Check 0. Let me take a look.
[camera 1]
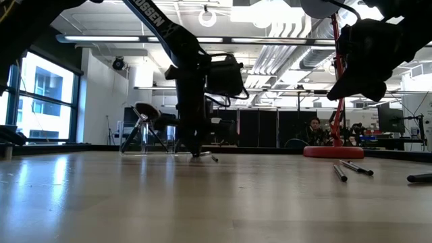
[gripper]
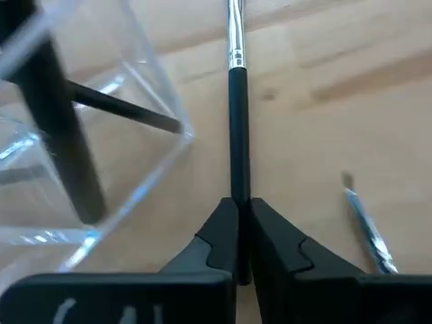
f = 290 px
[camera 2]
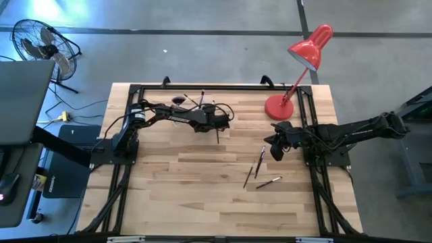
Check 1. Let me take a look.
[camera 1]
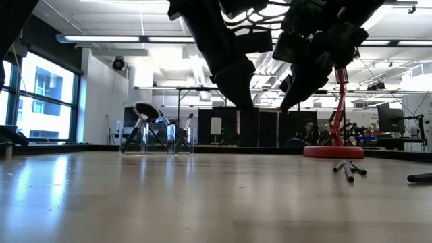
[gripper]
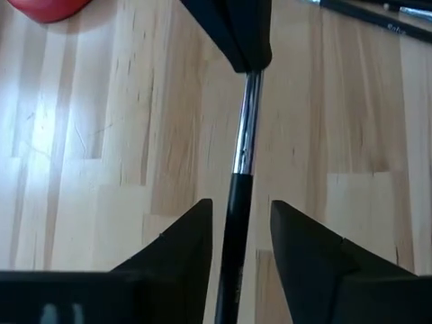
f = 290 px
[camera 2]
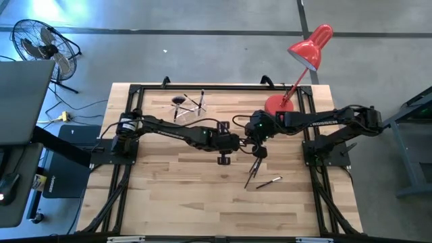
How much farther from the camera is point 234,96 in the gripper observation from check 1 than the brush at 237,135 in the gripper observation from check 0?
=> 0.112 meters
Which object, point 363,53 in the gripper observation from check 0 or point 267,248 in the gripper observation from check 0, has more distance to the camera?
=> point 363,53 in the gripper observation from check 0
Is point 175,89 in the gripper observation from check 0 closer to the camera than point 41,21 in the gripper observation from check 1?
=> yep
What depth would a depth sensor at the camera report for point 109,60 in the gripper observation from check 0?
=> about 0.111 meters
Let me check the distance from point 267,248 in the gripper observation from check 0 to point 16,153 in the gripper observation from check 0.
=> about 0.101 meters
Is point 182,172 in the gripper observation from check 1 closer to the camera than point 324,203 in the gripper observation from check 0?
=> nope
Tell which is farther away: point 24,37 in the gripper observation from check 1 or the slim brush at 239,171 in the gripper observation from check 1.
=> point 24,37 in the gripper observation from check 1
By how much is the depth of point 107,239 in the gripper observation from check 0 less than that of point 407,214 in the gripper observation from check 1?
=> 0.059 meters
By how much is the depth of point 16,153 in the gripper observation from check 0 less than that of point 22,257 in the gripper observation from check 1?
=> 0.148 meters
